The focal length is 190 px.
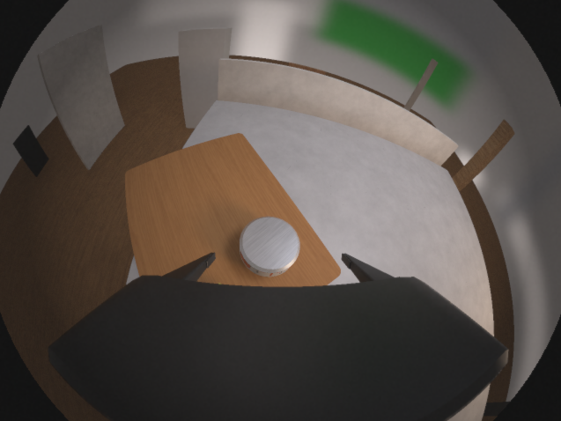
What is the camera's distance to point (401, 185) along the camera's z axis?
0.448 metres

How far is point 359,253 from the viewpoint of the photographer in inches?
12.20

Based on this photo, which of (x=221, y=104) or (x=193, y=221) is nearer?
(x=193, y=221)

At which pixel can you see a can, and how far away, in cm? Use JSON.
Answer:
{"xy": [269, 246], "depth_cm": 24.7}

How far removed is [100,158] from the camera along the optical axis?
1062 millimetres

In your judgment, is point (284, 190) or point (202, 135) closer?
point (284, 190)

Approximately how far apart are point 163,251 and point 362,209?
38.0 cm

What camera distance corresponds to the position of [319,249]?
0.296 meters

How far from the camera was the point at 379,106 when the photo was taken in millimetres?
519

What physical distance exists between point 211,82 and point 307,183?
1.251 m

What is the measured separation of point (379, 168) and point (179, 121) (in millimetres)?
1739

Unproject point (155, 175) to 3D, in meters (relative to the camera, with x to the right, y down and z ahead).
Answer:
(-0.250, -0.069, 0.309)

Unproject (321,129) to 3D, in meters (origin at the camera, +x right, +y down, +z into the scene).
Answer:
(0.122, -0.240, 0.503)

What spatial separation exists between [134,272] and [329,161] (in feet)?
1.502

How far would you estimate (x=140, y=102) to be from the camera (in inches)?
62.43

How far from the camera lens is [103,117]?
0.974 m

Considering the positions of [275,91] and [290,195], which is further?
[275,91]

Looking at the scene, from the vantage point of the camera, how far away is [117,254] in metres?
0.764
